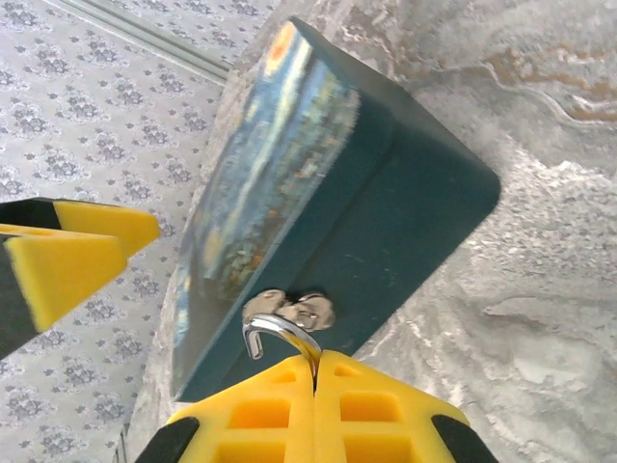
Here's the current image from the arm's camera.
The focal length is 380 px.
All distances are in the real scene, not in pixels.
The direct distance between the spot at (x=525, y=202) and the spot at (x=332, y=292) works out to 80 millimeters.
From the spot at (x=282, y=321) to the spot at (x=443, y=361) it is 85 millimeters.
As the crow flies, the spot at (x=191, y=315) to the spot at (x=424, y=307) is 119 millimeters.
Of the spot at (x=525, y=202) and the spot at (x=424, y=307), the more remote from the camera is the spot at (x=424, y=307).
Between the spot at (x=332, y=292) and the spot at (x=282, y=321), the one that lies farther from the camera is the spot at (x=332, y=292).
